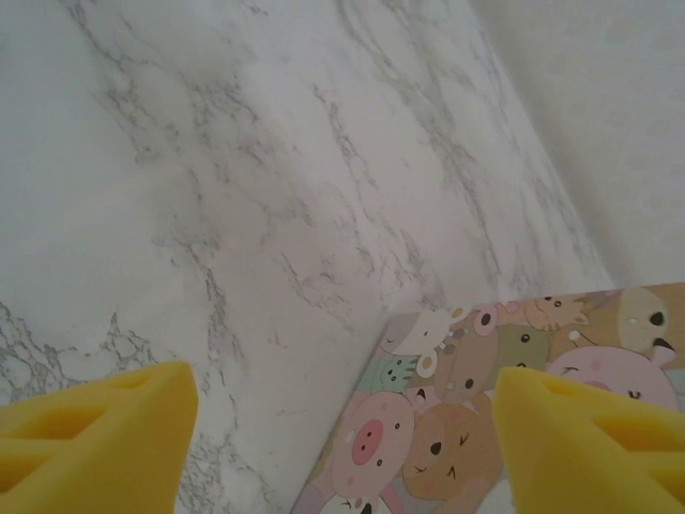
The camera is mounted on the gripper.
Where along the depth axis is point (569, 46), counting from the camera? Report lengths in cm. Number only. 51.9
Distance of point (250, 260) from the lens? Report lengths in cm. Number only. 27.3
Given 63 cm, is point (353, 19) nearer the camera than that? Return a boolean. True
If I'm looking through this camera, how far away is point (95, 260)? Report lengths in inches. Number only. 8.6
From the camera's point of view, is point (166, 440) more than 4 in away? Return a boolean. False
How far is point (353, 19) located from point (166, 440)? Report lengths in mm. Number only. 399
